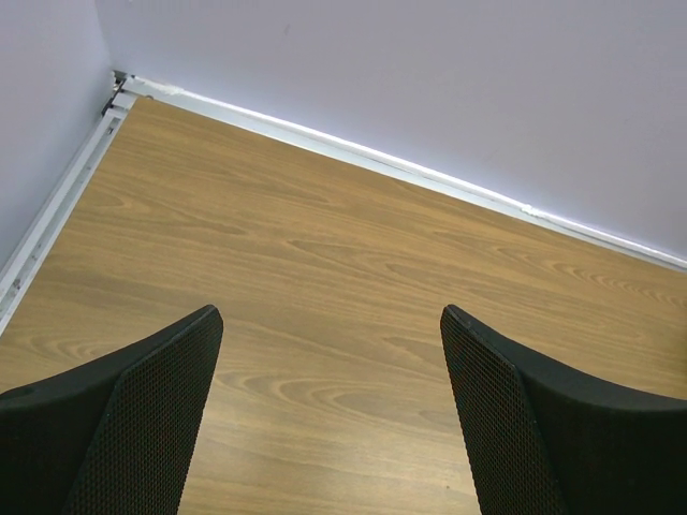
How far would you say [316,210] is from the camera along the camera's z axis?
52.8cm

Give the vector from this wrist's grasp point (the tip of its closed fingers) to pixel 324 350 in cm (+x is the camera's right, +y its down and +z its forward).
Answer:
(-1.7, 7.5, 30.3)

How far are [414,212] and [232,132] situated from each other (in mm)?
263

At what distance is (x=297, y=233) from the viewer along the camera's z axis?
50.6cm

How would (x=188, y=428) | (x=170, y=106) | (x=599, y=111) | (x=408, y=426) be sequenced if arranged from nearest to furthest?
1. (x=188, y=428)
2. (x=408, y=426)
3. (x=599, y=111)
4. (x=170, y=106)

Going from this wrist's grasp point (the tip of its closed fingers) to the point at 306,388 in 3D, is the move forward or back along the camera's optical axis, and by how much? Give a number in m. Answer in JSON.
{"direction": "forward", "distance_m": 0.280}

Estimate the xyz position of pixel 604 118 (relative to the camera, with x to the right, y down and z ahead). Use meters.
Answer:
(0.311, -0.173, 0.499)

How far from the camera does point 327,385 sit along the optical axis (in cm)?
43.7

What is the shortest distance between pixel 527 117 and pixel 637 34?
0.129 meters

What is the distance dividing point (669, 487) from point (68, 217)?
51.5cm

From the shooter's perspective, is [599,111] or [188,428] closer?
[188,428]

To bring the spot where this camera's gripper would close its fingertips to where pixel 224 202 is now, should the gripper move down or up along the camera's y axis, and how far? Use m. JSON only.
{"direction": "up", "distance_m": 0.090}

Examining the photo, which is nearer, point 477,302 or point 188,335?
point 188,335

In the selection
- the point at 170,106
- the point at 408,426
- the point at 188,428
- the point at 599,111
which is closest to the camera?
the point at 188,428

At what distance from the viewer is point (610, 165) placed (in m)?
0.558

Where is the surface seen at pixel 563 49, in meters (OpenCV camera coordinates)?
(0.228, -0.224, 0.437)

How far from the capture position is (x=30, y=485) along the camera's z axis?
6.3cm

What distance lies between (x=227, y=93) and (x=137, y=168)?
6.31 inches

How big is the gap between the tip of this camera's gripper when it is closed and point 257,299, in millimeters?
320

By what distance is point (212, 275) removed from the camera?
0.453 meters

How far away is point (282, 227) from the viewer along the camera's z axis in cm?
50.3

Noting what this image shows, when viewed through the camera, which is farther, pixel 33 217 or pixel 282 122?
pixel 282 122

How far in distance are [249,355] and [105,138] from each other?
0.318 meters

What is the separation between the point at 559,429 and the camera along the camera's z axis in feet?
0.223

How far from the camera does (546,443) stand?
0.072 meters

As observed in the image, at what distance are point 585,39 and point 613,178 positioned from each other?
0.228 metres

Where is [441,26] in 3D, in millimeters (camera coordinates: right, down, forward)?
(100, -248, 438)
